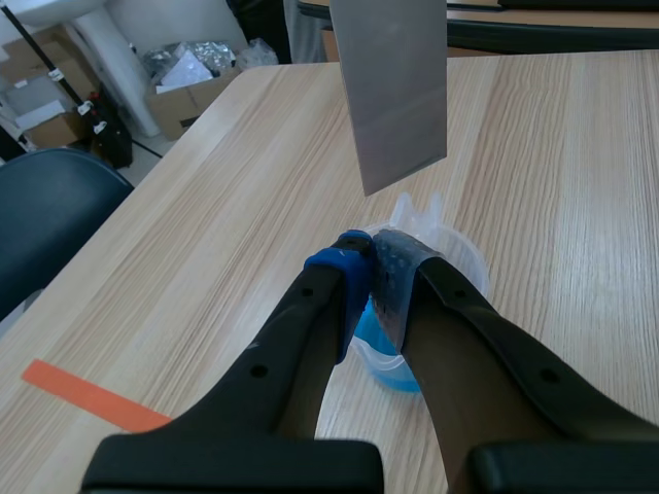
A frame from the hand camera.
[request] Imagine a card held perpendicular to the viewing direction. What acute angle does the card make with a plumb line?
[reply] 47°
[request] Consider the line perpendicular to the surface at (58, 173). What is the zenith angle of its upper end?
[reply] 59°
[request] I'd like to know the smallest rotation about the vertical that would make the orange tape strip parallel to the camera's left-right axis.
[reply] 23°
